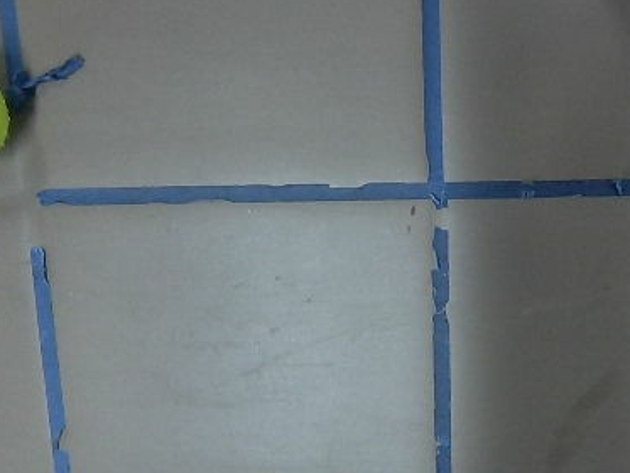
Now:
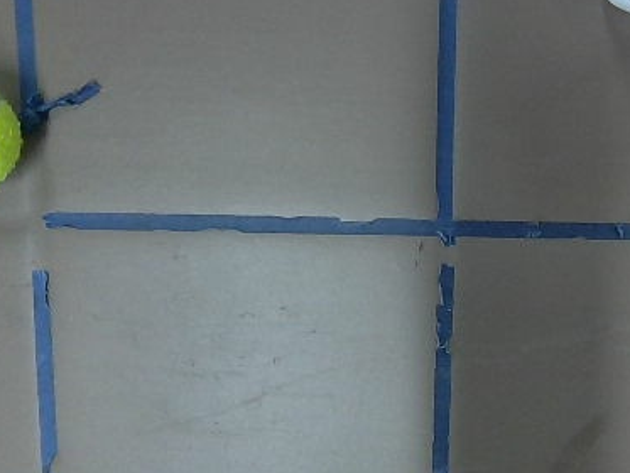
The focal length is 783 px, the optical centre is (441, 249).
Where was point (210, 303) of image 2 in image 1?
[204, 275]
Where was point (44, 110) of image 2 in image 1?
[30, 87]
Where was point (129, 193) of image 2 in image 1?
[118, 167]
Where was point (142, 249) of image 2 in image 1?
[135, 223]
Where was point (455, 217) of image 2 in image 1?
[446, 178]
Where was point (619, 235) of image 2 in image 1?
[617, 192]
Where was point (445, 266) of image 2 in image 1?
[438, 229]
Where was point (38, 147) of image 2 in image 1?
[26, 125]
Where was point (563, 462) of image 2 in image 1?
[568, 426]
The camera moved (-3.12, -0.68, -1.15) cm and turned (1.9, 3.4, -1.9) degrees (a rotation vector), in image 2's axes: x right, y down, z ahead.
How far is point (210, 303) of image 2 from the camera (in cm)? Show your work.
In image 1: (204, 275)
Lens distortion: small
With the camera's turn undone = (204, 275) rotated by (-1.9, -3.4, 1.9) degrees = (151, 293)
Shift in x = 151 - 210 = -59 px
Pixels from centre = 151 - 441 = -290 px
Depth = (focal length * move right - pixels from centre * move ahead) / shift = (783 * (-3.12) - (-290) * (-1.15)) / (-59) = (-2442.96 - 333.5) / (-59) = -2776.46 / (-59) = 47.1 cm
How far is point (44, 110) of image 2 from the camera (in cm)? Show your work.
In image 1: (30, 87)
Lens distortion: small
With the camera's turn undone = (30, 87) rotated by (-1.9, -3.4, 1.9) degrees = (-23, 94)
Shift in x = -23 - 44 = -67 px
Pixels from centre = -23 - 441 = -464 px
Depth = (focal length * move right - pixels from centre * move ahead) / shift = (783 * (-3.12) - (-464) * (-1.15)) / (-67) = (-2442.96 - 533.6) / (-67) = -2976.56 / (-67) = 44.4 cm
